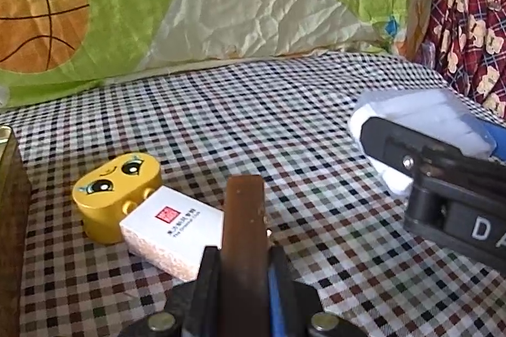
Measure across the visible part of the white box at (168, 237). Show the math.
Real span ≈ 4.3 cm
Edge pixels: (153, 263), (191, 198)
Span in pixels = sqrt((191 - 153)^2 + (263 - 198)^2) = 75 px
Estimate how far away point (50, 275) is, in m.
0.171
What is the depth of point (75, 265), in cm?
18.0
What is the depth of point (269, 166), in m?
0.269
